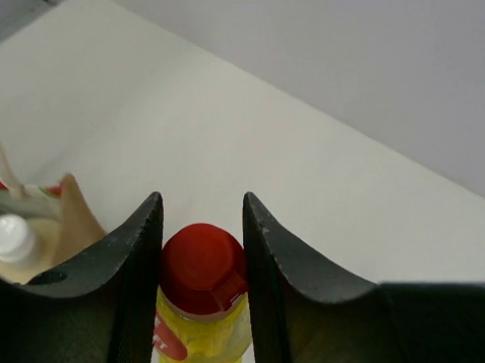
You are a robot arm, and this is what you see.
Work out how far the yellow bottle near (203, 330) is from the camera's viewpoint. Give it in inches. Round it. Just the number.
5
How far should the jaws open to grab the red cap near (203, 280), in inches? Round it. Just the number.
1
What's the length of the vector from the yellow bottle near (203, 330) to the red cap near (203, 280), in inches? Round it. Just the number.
1
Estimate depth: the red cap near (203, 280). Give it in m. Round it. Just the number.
0.11
